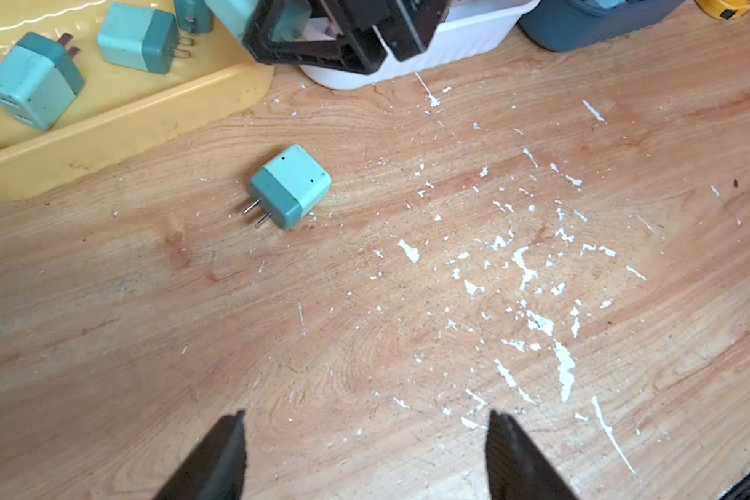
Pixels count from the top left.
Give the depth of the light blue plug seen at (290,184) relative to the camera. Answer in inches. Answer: 11.4 in
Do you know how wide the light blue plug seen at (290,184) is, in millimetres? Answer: 49 mm
